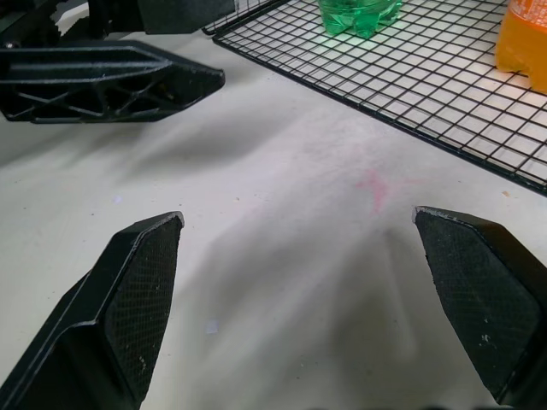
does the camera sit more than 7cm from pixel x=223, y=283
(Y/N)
Y
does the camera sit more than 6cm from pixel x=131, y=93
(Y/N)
Y
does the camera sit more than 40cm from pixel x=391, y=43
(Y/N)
N
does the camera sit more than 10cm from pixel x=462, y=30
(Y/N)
Y
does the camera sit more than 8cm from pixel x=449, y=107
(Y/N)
Y
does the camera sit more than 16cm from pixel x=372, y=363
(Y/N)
N
